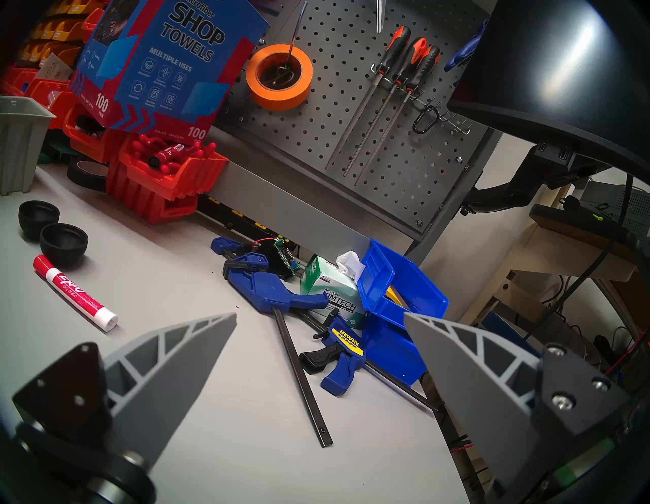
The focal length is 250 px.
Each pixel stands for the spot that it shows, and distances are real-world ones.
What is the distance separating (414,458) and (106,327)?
1.182 ft

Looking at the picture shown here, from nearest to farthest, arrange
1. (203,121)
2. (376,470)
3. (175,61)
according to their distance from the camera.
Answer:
1. (376,470)
2. (175,61)
3. (203,121)

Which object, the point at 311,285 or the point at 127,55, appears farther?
the point at 311,285

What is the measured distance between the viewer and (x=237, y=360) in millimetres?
266

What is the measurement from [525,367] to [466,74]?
1.299 feet

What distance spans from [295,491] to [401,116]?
570 millimetres

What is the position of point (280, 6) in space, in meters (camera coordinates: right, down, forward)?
(-0.078, -0.476, 0.402)

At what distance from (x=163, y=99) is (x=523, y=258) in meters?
0.838

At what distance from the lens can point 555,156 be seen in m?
0.211

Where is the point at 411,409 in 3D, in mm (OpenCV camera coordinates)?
(135, 236, 339)

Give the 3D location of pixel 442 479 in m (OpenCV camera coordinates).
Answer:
(0.146, 0.274, 0.236)

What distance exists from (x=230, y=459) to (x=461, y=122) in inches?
24.56

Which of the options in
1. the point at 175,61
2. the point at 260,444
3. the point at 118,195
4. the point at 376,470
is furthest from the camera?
the point at 118,195

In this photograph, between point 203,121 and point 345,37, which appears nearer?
point 203,121

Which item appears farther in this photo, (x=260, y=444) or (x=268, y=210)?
(x=268, y=210)

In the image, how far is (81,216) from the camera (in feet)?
1.041

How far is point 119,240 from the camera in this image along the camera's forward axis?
0.329 metres

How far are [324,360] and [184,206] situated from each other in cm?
38.0

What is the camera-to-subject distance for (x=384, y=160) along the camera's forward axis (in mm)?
483

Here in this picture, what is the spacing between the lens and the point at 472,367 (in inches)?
2.58

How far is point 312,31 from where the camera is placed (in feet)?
1.366

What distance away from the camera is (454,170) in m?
0.486

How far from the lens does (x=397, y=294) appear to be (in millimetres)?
446
